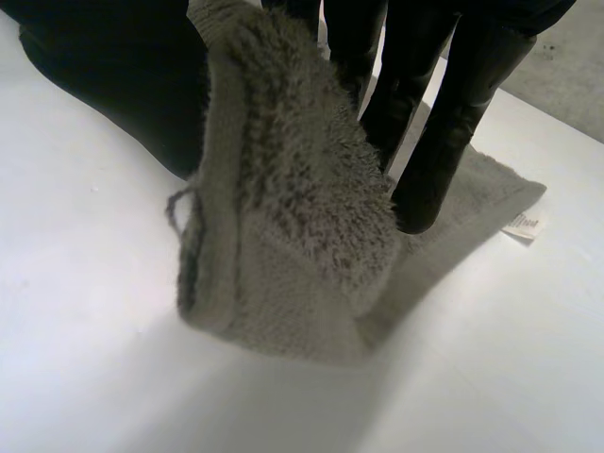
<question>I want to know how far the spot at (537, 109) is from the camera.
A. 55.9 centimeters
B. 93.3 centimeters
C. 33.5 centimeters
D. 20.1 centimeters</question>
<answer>A.</answer>
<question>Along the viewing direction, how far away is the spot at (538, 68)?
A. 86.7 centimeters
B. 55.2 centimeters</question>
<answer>B.</answer>
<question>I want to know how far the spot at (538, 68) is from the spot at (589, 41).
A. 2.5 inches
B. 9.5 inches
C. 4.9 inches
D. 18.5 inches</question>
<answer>A.</answer>
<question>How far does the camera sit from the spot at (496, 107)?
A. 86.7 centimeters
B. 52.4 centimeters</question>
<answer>B.</answer>
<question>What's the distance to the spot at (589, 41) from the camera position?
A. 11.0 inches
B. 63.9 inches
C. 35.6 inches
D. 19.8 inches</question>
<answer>D.</answer>
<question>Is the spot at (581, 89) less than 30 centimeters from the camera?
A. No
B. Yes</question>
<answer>A.</answer>
